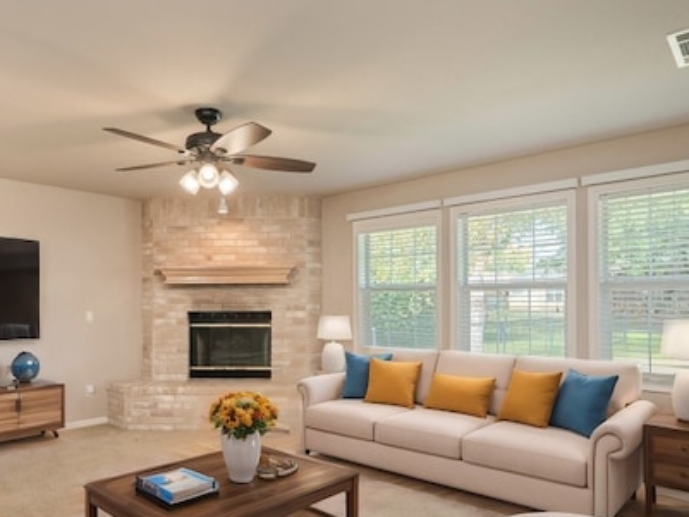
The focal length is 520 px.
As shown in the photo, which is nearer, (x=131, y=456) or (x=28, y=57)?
(x=28, y=57)

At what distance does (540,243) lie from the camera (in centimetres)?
462

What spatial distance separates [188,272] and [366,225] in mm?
2092

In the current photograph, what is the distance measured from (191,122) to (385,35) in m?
1.58

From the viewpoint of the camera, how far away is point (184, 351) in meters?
5.91

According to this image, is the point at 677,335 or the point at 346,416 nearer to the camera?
the point at 677,335

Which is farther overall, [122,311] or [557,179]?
[122,311]

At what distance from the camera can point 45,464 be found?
13.0 feet

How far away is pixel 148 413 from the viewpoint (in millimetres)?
5291

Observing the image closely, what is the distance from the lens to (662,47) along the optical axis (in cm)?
281

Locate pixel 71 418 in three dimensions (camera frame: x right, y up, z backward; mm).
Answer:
(-2982, -1743, -5280)

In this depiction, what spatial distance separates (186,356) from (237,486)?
3675mm

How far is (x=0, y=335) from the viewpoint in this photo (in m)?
4.78

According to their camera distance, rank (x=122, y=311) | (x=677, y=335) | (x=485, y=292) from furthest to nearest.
(x=122, y=311)
(x=485, y=292)
(x=677, y=335)

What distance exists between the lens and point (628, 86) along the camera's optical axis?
10.8ft

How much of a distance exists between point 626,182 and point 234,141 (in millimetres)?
2941

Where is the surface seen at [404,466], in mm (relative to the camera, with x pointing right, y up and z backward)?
(431, -1536, -3772)

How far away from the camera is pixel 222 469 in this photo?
107 inches

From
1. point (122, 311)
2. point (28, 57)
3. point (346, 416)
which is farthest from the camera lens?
point (122, 311)

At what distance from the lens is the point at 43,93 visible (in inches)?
117

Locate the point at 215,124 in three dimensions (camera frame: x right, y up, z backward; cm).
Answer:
(-88, 88, -351)

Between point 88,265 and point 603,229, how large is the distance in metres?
5.04

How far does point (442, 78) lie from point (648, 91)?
127 centimetres
